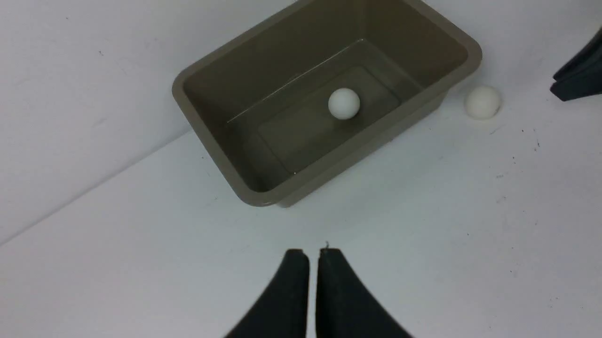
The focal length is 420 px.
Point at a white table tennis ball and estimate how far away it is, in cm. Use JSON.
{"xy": [344, 102], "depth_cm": 52.0}
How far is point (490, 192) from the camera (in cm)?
47.1
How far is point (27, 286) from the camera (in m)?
0.511
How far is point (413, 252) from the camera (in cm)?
45.2
